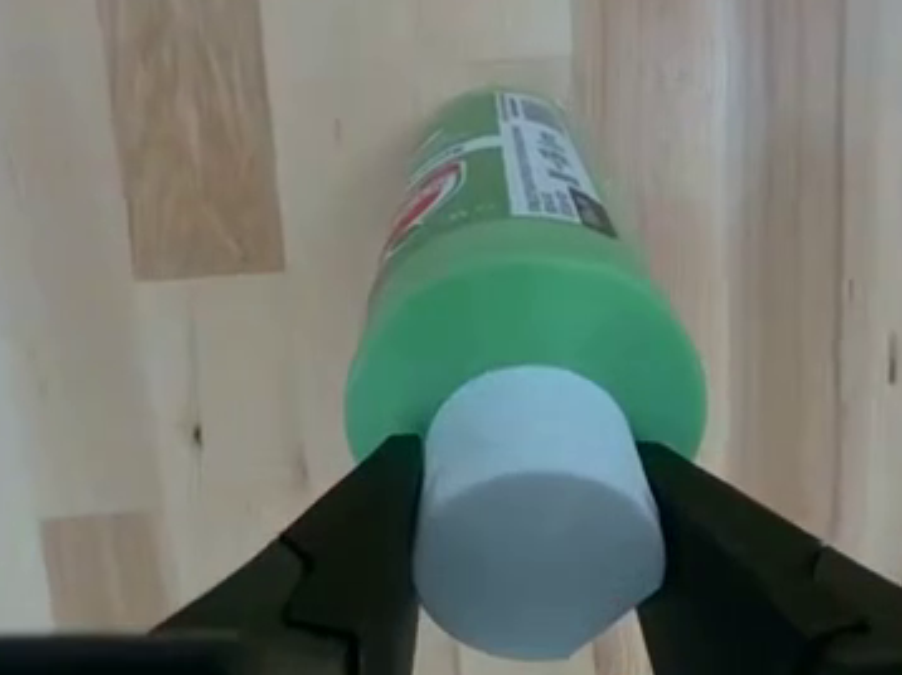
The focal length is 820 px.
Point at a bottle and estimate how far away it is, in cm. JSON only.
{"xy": [530, 358], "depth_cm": 10.2}
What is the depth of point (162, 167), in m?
0.240
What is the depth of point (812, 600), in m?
0.063
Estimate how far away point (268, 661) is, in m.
0.045
